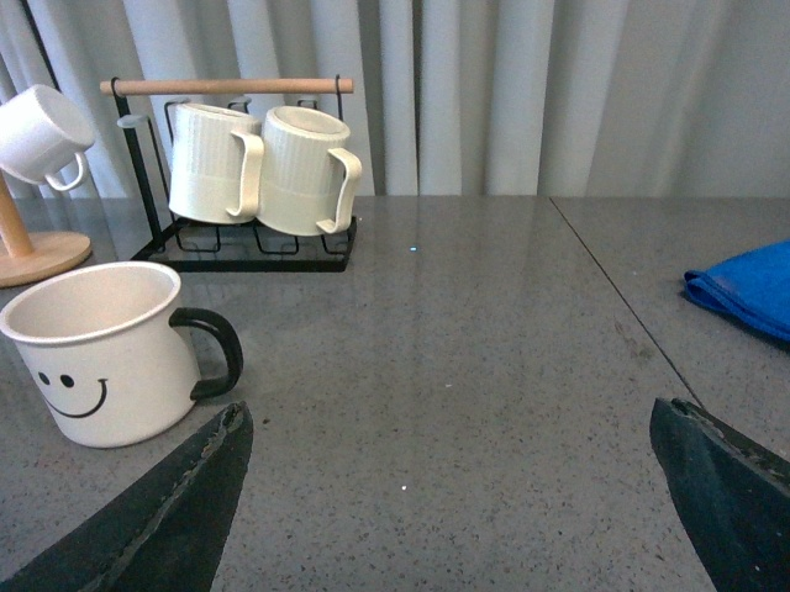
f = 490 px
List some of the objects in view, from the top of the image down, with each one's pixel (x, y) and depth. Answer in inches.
white mug: [41, 131]; 17.9 in
white mug: [217, 152]; 17.2 in
white mug: [309, 179]; 17.1 in
black dish rack: [187, 244]; 22.6 in
wooden mug stand: [25, 258]; 20.9 in
blue cloth: [753, 287]; 16.5 in
white mug: [108, 349]; 10.4 in

